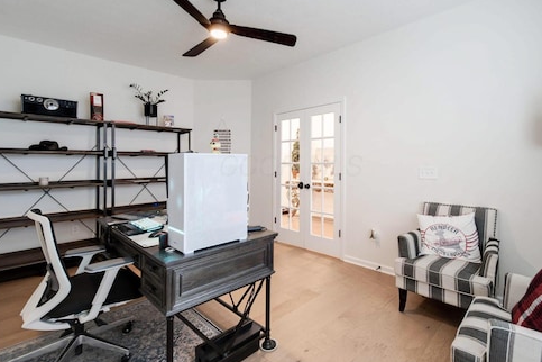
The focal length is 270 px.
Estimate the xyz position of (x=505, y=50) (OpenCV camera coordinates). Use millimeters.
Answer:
(2043, -1138, 2166)

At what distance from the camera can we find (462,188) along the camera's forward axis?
98.0 inches

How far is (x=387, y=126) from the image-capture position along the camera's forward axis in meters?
3.00

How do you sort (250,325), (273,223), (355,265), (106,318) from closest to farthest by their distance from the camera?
1. (250,325)
2. (106,318)
3. (355,265)
4. (273,223)

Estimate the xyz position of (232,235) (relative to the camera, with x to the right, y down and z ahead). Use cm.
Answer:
(-21, 30, 161)

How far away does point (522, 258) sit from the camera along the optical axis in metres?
2.20

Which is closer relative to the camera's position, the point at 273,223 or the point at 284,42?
the point at 284,42

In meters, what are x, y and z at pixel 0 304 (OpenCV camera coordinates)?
(-2.37, 1.07, 2.70)

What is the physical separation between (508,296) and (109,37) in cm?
433

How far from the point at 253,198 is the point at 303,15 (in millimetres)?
3003

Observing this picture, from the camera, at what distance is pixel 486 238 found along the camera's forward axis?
7.28 feet

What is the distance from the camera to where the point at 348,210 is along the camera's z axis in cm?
346

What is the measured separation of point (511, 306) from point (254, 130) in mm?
3953

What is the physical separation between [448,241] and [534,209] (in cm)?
73

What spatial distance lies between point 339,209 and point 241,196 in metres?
2.22

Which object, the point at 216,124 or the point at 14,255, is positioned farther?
the point at 216,124

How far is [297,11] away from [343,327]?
2.80 m

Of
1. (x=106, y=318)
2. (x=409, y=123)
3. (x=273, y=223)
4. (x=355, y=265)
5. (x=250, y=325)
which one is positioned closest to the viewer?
(x=250, y=325)

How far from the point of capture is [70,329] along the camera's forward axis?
79.1 inches

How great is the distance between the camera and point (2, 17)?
2.85m

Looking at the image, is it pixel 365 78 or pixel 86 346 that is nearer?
pixel 86 346

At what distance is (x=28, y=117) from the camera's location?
3.19 metres

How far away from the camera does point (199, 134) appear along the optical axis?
15.9 feet
